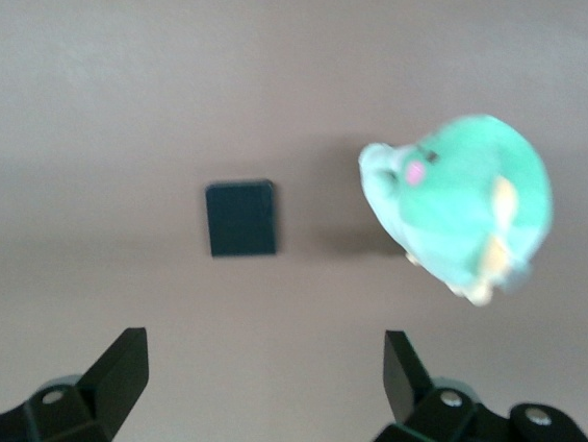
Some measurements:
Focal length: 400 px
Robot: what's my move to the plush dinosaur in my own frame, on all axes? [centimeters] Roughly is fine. 12 centimeters to the right, 5 centimeters up, 10 centimeters forward.
